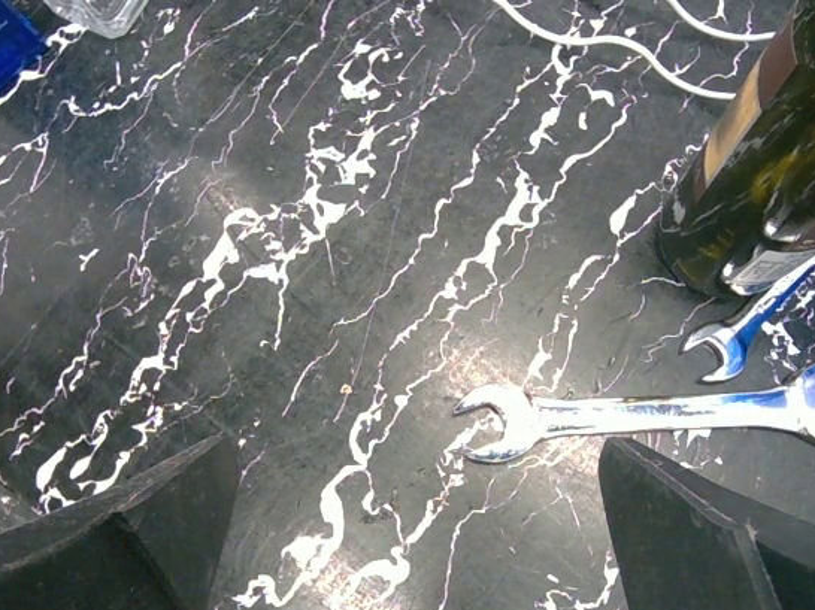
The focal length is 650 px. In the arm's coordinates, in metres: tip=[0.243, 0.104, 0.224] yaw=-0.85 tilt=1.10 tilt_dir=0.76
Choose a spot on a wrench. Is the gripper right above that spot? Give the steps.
Wrench: pixel (787, 409)
Spot straight below the gripper: (448, 485)
Error right in the picture ~ 0.182 m
Error up in the picture ~ 0.036 m
Picture right, in the arm's axes = (cos(yaw), sin(yaw)) = (cos(-0.85), sin(-0.85)) = (0.660, -0.751)
Picture up, in the arm's axes = (-sin(yaw), cos(yaw)) = (0.751, 0.660)
Move = error right * picture right + error up * picture up = 0.182 * (0.660, -0.751) + 0.036 * (0.751, 0.660) = (0.147, -0.113) m
Target = tip + move = (0.243, 0.104) + (0.147, -0.113) = (0.390, -0.009) m
Length of the move = sqrt(0.147**2 + (-0.113)**2) = 0.185 m
Lined up (within 0.02 m)? 0.185 >= 0.02, so no
